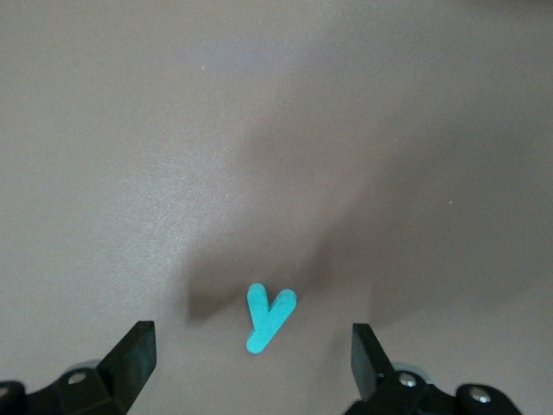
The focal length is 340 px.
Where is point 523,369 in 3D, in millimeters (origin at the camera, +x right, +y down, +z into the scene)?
(121, 79, 164)

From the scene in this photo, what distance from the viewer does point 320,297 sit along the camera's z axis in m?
0.166

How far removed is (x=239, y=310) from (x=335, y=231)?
63 millimetres

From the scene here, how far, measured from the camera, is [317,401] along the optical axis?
0.568 ft

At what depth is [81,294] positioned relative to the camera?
0.570ft

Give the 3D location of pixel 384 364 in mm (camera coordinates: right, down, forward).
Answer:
(37, 54, 115)

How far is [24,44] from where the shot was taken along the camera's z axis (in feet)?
0.521

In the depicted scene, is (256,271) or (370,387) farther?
(256,271)

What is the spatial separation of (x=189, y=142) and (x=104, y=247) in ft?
0.230

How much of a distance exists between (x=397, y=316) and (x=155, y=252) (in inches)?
4.89

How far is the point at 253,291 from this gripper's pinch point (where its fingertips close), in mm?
20

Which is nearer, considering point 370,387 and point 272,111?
point 370,387

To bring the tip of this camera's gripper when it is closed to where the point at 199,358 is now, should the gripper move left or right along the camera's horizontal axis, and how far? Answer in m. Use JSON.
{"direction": "left", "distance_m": 0.031}

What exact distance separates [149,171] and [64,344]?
0.106 metres

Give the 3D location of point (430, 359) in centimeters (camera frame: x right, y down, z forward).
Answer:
(7.6, 7.5, 16.6)

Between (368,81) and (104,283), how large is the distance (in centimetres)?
16.4

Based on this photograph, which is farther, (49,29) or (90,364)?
(90,364)

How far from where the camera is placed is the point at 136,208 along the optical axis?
16.6cm

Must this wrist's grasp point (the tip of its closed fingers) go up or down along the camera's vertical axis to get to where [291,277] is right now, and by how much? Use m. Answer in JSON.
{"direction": "up", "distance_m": 0.026}

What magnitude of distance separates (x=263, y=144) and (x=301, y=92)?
1.16 inches

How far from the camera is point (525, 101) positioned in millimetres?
148

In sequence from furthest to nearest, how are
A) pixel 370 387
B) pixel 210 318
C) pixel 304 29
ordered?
pixel 210 318 → pixel 304 29 → pixel 370 387

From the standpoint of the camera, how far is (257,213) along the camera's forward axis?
0.162 meters

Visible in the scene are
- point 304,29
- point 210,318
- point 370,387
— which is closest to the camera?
point 370,387

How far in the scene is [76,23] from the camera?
156 millimetres

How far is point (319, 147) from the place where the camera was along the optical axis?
0.156m

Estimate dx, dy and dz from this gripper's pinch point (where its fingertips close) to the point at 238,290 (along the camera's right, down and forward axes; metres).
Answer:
(-0.009, -0.019, 0.004)
